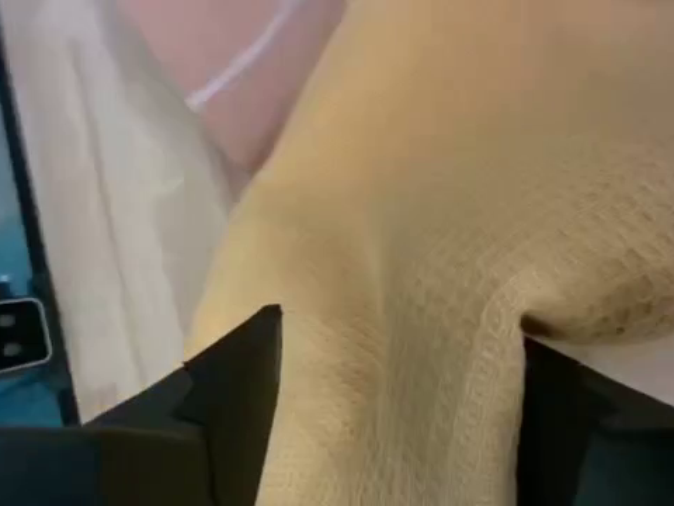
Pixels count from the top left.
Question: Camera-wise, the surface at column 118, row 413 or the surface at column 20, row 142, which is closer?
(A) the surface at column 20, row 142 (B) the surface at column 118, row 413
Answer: (B) the surface at column 118, row 413

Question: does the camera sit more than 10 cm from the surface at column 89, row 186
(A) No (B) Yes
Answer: (B) Yes

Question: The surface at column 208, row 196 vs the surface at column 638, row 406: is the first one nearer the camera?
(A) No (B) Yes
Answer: (A) No

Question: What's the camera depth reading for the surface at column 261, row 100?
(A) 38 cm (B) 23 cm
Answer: (B) 23 cm

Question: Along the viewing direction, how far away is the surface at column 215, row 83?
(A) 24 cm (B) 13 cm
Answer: (A) 24 cm

